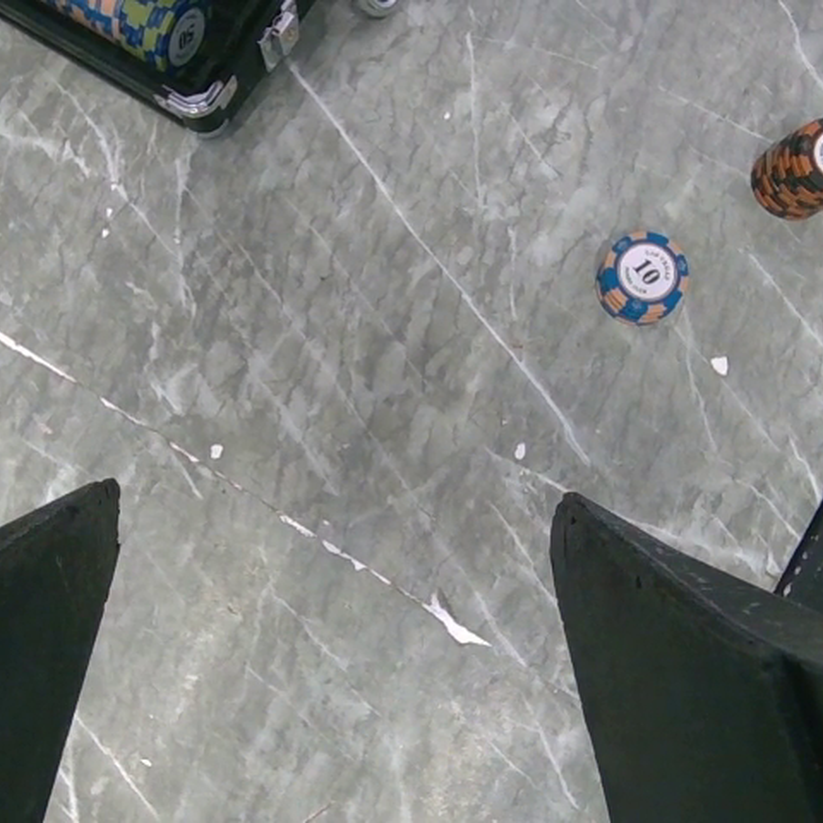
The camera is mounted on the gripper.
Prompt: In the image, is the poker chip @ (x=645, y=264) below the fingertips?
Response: No.

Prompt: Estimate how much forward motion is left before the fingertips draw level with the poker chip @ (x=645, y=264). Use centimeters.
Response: About 19.6 centimeters along the axis.

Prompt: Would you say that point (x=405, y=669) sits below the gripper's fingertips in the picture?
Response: Yes.

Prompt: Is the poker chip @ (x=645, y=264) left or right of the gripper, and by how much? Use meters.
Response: Maybe 0.137 meters to the right.

